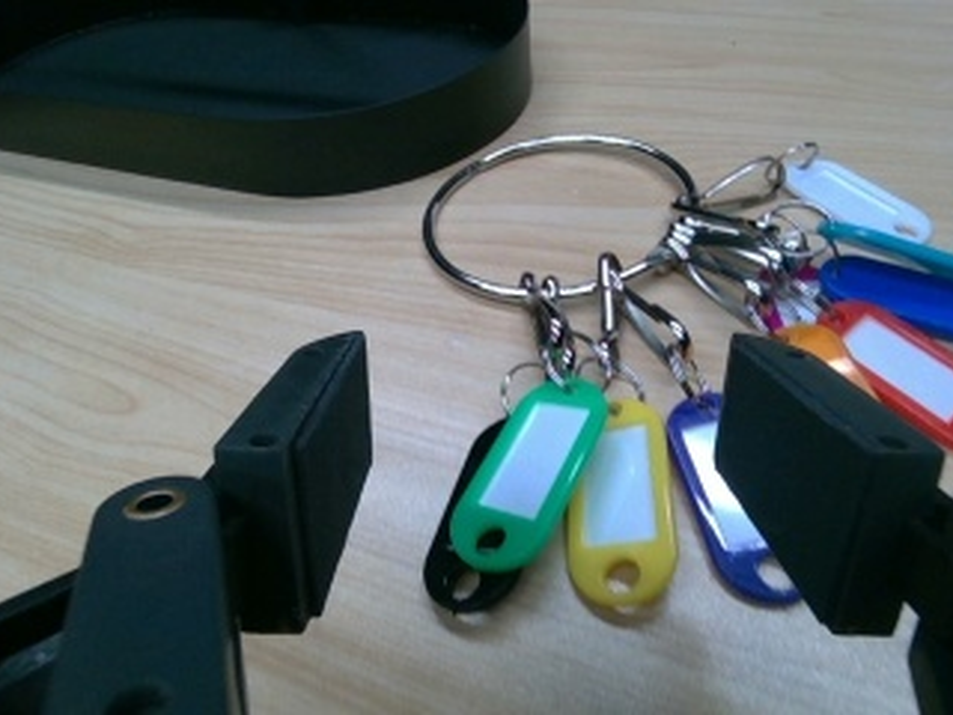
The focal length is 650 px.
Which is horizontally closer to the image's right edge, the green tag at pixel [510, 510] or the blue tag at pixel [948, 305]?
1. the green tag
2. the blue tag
2
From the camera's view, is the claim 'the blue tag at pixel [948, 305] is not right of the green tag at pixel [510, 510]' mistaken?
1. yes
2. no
1
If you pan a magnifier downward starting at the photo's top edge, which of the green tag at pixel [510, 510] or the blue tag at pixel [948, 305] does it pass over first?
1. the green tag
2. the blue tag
2
